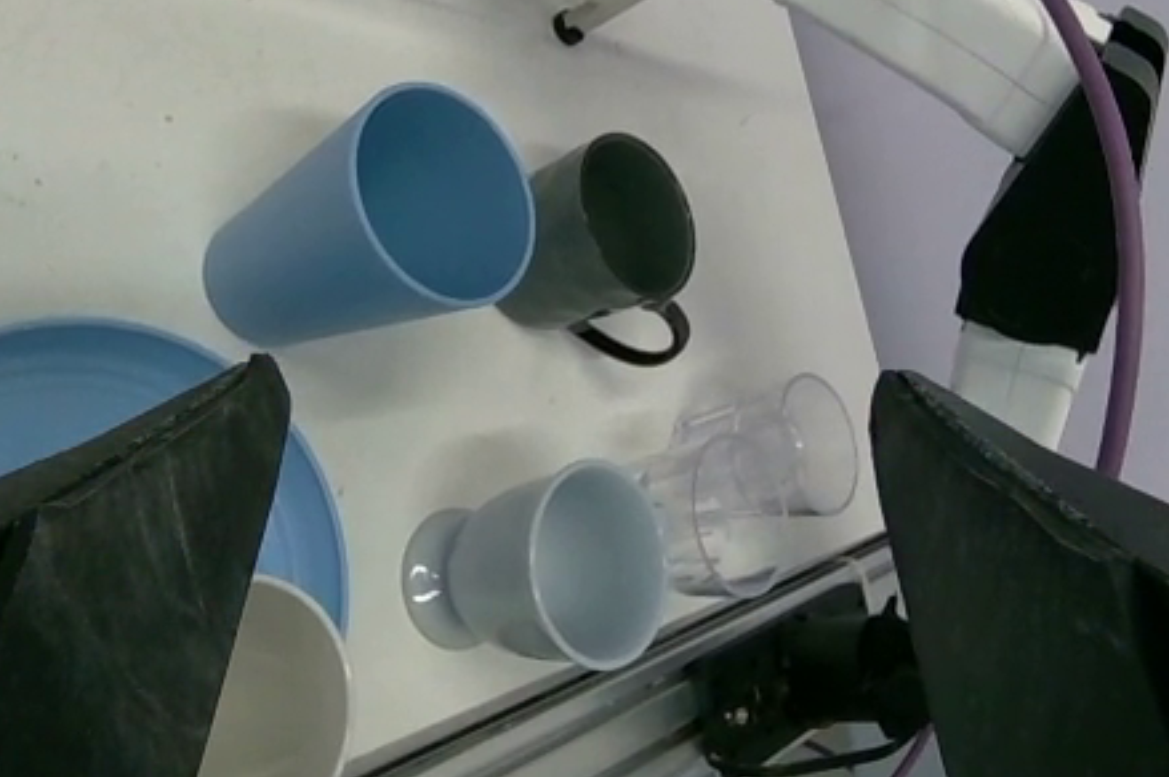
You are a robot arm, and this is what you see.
(1) If image x increased to the left instead, would the x of the blue tumbler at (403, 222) minus the x of the dark mug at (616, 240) be positive or negative?
Solution: Positive.
(2) After turning this image 90 degrees to the left, is the blue tumbler in the bottom or top half?
Solution: Bottom.
